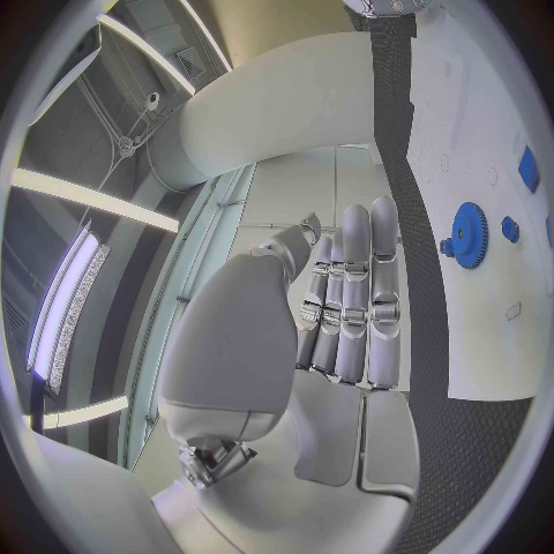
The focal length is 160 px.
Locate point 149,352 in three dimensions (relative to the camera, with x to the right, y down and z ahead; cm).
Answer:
(-146.4, 66.5, 133.9)

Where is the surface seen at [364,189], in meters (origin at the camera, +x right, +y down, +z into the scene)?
(0.725, -0.612, 1.157)

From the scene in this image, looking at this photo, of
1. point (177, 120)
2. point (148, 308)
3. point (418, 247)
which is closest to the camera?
point (418, 247)

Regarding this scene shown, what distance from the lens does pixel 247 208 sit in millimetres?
1541

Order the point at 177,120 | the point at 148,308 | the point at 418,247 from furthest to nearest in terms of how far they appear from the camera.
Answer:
the point at 148,308
the point at 177,120
the point at 418,247

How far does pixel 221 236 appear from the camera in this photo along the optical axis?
5.876 feet

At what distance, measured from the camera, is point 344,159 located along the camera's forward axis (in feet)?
4.32

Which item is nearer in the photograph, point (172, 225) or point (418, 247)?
point (418, 247)

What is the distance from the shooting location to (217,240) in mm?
1785

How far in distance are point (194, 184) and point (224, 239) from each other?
2.216 feet

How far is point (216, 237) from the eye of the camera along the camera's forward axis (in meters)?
1.81

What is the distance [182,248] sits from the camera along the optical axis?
162.4cm

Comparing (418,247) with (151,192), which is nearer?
(418,247)

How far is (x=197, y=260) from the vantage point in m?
1.76

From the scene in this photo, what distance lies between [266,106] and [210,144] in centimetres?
62.4

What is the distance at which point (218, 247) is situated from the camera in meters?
1.74

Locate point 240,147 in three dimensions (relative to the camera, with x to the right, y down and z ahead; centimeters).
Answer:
(-33.7, -91.4, 116.0)

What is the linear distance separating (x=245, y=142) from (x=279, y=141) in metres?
0.30

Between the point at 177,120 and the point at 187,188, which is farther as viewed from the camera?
the point at 187,188

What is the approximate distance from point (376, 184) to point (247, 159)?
116.7cm

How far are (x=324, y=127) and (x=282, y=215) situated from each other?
2.249 ft

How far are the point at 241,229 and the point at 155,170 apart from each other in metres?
1.32

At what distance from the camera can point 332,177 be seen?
129.7 centimetres
